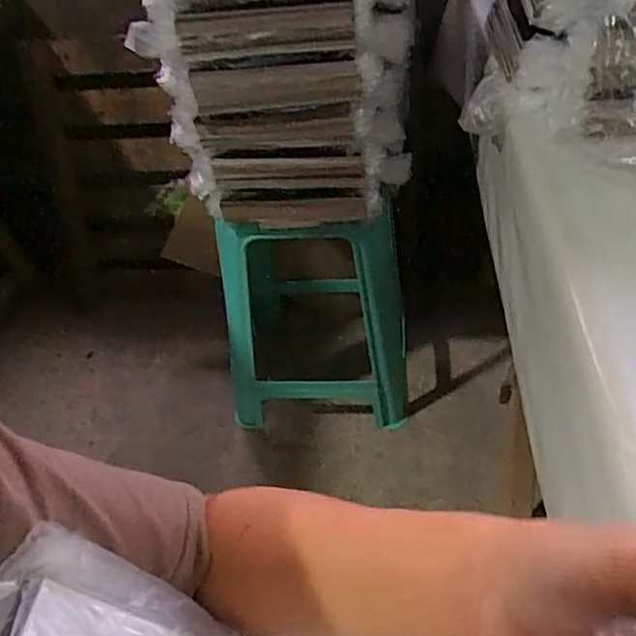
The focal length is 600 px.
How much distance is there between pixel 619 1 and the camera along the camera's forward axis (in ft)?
2.003

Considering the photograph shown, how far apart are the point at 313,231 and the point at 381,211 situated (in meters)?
0.134

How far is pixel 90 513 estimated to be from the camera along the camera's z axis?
0.269 meters

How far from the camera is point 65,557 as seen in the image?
0.812 ft

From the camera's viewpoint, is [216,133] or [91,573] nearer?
[91,573]

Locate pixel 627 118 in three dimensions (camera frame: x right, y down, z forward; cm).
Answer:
(31.7, -20.4, 61.9)

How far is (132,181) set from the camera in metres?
1.588

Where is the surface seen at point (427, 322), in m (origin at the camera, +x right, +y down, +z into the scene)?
(0.269, 0.011, 1.483)

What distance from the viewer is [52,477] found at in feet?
0.869

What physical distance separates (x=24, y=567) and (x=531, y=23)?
29.29 inches

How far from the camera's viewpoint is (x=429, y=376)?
1.484m

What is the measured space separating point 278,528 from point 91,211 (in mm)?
1521

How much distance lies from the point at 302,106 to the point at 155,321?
96.3 centimetres

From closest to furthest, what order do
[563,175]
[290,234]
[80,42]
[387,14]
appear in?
[563,175]
[387,14]
[290,234]
[80,42]

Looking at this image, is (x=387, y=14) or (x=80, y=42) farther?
(x=80, y=42)

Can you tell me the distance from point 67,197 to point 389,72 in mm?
1101

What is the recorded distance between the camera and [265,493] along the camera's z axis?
1.112 feet

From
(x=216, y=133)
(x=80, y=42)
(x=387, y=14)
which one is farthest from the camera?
(x=80, y=42)

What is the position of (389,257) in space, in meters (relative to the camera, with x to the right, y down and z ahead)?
(0.134, -0.114, 1.137)

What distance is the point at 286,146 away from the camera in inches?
36.99

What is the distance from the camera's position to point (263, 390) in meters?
1.364

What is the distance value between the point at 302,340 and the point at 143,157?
63.1cm

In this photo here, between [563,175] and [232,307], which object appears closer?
[563,175]
